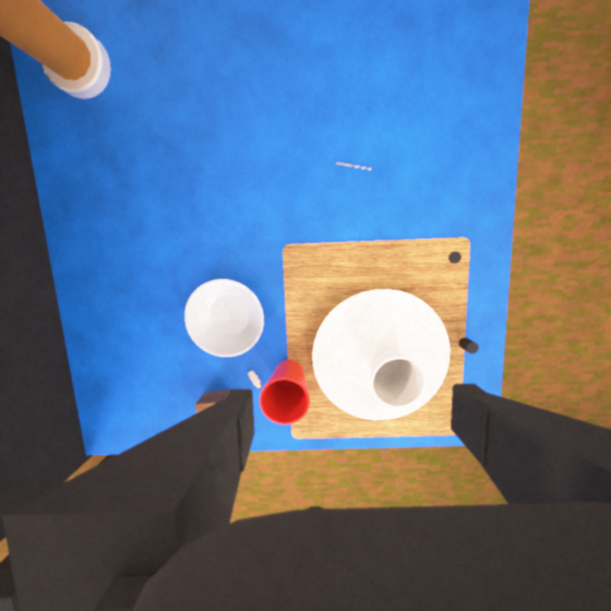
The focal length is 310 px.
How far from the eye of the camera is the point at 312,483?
1536mm

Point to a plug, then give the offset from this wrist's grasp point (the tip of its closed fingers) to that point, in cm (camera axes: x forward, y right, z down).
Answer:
(254, 379), offset (42.2, -10.7, 8.8)

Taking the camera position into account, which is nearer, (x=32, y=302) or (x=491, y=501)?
(x=32, y=302)

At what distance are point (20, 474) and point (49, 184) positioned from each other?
0.440 metres

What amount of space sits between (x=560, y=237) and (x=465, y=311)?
1160 mm

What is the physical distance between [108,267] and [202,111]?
29.2 cm

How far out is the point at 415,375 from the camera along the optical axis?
0.473 m

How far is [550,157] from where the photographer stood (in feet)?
4.110

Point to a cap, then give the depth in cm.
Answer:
[468,345], 50.1 cm

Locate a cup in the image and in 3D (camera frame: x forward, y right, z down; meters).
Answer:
(286, 394), at (0.519, -0.032, 0.148)

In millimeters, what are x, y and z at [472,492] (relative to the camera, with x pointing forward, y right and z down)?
(1526, 818, 914)

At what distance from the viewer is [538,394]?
1.430 m

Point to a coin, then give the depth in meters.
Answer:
(454,258), 0.502 meters

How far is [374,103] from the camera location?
1.538 ft

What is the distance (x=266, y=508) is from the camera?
1566mm

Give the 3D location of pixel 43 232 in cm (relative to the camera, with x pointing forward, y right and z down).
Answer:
(50.9, -42.8, -11.8)

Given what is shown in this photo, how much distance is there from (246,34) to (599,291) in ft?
5.416

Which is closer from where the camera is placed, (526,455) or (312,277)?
(526,455)

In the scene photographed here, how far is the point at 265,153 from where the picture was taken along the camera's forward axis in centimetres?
48.4

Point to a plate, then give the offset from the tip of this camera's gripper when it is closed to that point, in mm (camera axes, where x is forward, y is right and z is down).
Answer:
(373, 331), offset (402, 96, 2)

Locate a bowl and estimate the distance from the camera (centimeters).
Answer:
[224,318], 52.8 centimeters

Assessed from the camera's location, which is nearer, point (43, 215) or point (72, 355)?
point (43, 215)

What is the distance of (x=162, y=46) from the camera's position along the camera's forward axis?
1.513 feet
